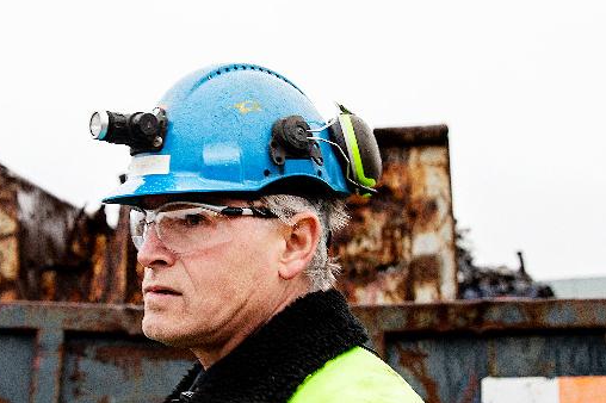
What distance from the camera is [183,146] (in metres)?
1.44

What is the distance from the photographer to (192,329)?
4.50 ft

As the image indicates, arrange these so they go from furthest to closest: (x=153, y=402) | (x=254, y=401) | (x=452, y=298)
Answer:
(x=452, y=298)
(x=153, y=402)
(x=254, y=401)

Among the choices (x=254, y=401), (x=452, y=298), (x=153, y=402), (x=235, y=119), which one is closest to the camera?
(x=254, y=401)

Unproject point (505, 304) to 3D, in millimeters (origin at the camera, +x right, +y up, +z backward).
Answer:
(610, -319, -2592)

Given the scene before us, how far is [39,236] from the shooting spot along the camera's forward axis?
11.4 ft

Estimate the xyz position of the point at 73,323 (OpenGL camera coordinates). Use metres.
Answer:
(-0.75, -0.40, -2.60)

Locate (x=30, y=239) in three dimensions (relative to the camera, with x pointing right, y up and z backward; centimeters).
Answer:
(-116, -16, -340)

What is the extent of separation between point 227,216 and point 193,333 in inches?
8.1

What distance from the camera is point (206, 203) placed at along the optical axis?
141 centimetres

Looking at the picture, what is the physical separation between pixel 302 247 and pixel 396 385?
0.31 meters

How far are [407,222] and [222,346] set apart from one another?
1767 millimetres

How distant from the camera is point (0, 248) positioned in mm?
3278

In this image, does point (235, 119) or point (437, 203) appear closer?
point (235, 119)

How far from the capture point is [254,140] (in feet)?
4.68

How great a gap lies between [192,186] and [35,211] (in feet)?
7.60

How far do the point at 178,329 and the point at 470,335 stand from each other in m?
1.45

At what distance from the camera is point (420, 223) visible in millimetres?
3113

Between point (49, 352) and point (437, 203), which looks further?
point (437, 203)

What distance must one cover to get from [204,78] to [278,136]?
202 millimetres

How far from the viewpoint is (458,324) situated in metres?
2.60

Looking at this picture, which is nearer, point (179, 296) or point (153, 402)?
point (179, 296)

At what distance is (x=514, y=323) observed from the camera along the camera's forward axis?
8.45 feet
